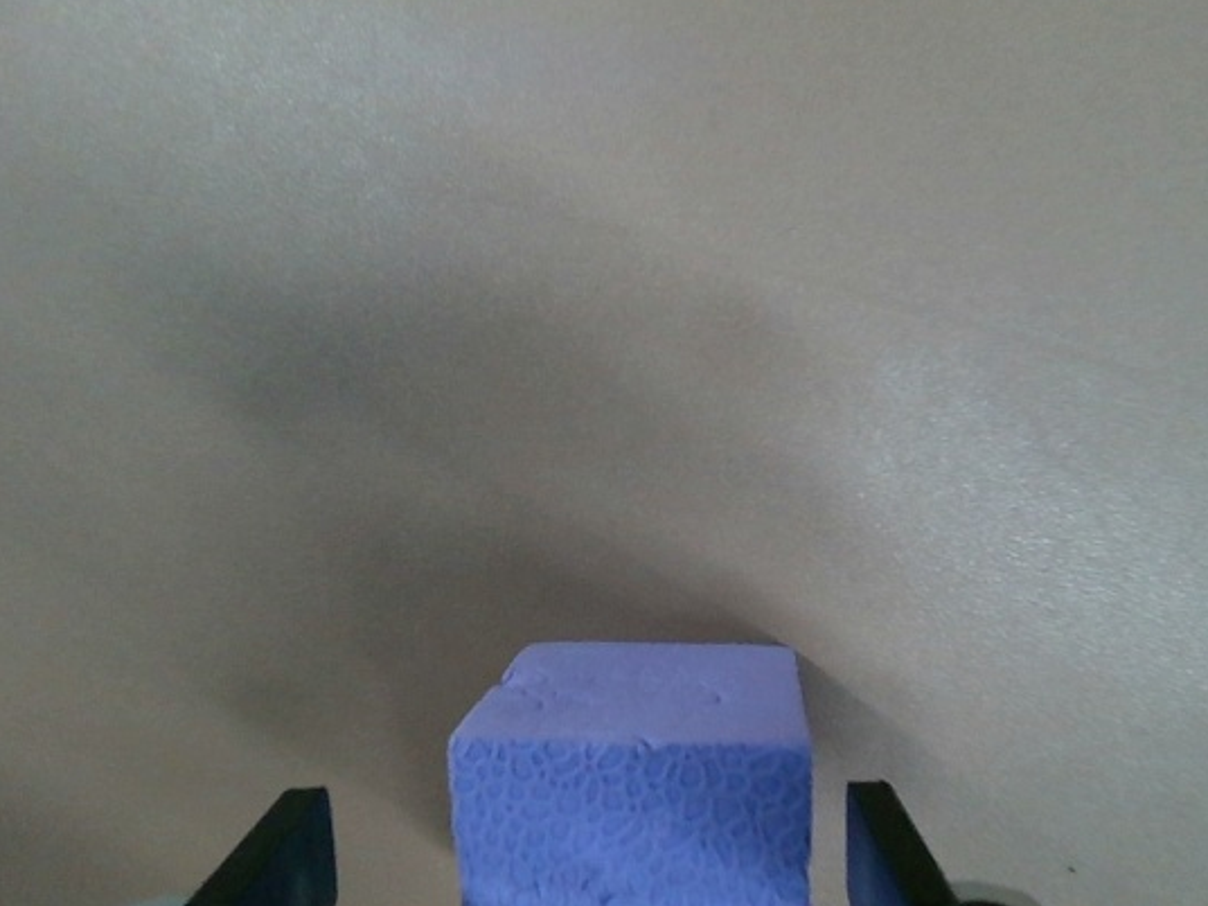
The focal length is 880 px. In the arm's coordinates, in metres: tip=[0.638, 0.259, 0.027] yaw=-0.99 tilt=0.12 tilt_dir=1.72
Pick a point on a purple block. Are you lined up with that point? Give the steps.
Purple block: pixel (627, 839)
Spot straight below the gripper: (592, 796)
Offset right in the picture ≈ 0.010 m
Offset up in the picture ≈ 0.006 m, ignoring height (the point only appears below the landing spot because of the viewpoint)
Picture right, in the arm's axes = (cos(yaw), sin(yaw)) = (cos(-0.99), sin(-0.99)) = (0.549, -0.836)
Picture up, in the arm's axes = (-sin(yaw), cos(yaw)) = (0.836, 0.549)
Move = offset right × picture right + offset up × picture up = 0.010 × (0.549, -0.836) + 0.006 × (0.836, 0.549) = (0.011, -0.005) m
Goal = tip + move = (0.638, 0.259) + (0.011, -0.005) = (0.649, 0.254) m
Length of the move = √(0.011² + (-0.005)²) = 0.012 m
Lined up (within 0.02 m)? 0.012 < 0.02, so yes
